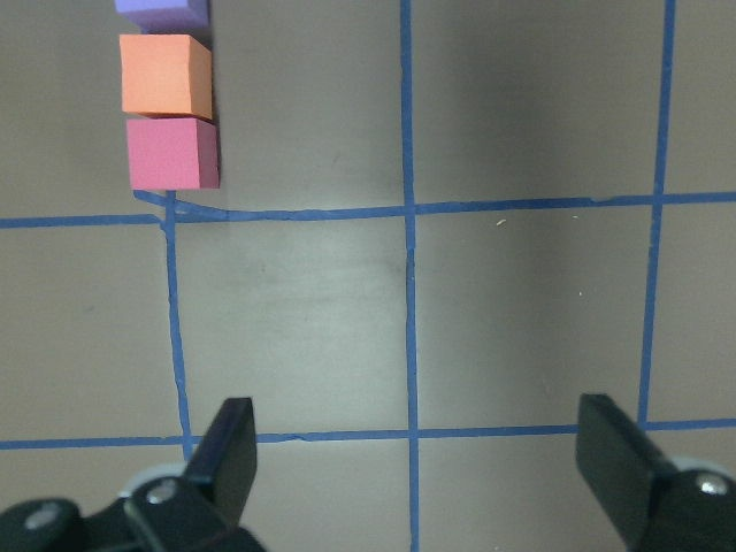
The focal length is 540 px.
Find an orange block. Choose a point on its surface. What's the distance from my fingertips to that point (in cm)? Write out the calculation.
Where the fingertips would meet: at (415, 405), depth: about 15.9 cm
Orange block: at (167, 68), depth: about 44.5 cm
Ahead = object depth - fingertip depth = 44.5 - 15.9 = 28.6 cm
Right of the fingertips: about -18.6 cm
Down from the fingertips: about -21.0 cm
Straight-line distance = sqrt(ahead^2 + right^2 + down^2) = sqrt(28.6^2 + (-18.6)^2 + (-21.0)^2) = 40.1 cm
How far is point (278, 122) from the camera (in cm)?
50.6
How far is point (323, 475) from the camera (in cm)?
57.5
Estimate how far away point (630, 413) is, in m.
0.563
